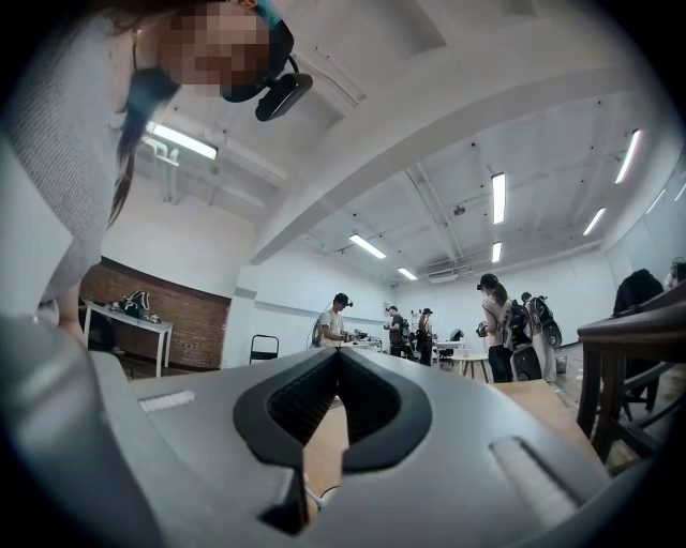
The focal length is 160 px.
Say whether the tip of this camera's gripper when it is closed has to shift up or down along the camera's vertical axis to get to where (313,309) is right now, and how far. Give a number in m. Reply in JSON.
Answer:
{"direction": "down", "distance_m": 0.832}

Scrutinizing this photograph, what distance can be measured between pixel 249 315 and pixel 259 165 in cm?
237.5

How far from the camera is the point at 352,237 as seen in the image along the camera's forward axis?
2888mm

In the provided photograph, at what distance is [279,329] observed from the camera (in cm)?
303.8

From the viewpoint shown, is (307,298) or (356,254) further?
(356,254)

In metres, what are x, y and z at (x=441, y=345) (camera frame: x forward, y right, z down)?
(3.190, 2.235, 1.694)

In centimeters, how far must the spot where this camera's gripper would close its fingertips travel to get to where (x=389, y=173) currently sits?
118.6

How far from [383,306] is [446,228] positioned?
329.3cm

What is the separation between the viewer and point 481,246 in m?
3.75

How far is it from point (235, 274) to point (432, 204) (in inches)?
150.97

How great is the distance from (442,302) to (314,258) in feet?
12.53

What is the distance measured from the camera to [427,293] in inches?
184.06

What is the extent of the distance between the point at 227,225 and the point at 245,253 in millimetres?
631

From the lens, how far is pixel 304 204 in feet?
4.66

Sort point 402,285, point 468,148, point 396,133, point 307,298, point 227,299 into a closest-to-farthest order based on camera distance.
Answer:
point 396,133, point 468,148, point 227,299, point 307,298, point 402,285

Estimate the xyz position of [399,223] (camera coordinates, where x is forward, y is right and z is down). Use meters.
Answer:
(3.257, 1.187, -1.025)

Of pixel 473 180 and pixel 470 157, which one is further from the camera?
pixel 473 180

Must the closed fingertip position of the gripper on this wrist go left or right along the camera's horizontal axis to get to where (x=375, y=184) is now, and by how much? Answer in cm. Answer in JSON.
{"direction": "right", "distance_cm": 24.2}

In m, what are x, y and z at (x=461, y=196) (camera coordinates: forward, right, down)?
(2.460, 2.195, -1.396)

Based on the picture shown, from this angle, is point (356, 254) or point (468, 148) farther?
point (356, 254)

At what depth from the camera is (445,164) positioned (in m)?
1.96

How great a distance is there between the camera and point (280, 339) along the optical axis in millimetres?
2997

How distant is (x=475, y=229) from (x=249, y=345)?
5.40 meters

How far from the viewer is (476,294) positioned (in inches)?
143.41

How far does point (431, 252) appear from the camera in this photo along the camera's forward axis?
419.3cm

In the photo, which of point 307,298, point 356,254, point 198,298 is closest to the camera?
point 198,298

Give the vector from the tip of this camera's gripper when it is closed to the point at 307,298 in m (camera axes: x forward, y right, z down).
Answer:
(3.464, -0.809, 0.552)
